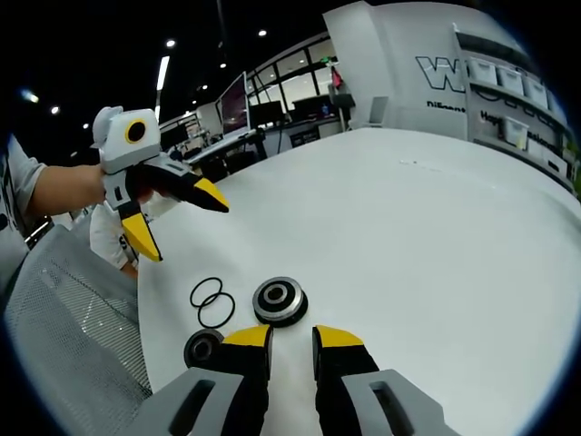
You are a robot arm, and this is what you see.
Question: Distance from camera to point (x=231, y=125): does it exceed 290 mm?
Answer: yes

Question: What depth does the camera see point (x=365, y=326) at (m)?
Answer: approximately 0.126 m

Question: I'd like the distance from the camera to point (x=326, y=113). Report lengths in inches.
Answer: approximately 88.4 in

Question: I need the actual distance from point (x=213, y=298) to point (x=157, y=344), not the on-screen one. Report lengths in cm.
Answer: approximately 8.7 cm

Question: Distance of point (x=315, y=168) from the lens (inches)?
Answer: approximately 17.8 in

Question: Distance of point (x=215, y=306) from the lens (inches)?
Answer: approximately 6.8 in

